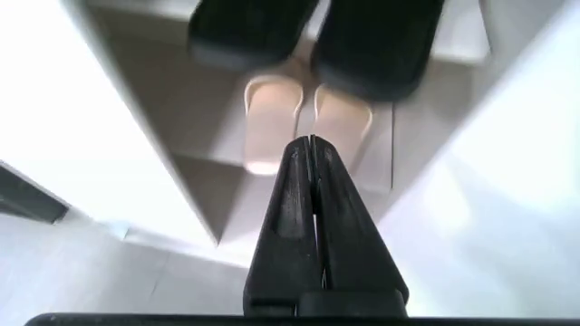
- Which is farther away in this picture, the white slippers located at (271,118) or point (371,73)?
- The white slippers located at (271,118)
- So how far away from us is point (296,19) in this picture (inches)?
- 9.7 in
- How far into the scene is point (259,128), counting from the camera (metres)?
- 0.470 m
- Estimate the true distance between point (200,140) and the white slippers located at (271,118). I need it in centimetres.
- 11.9 cm
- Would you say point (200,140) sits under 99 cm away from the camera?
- Yes
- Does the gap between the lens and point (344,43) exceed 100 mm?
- Yes
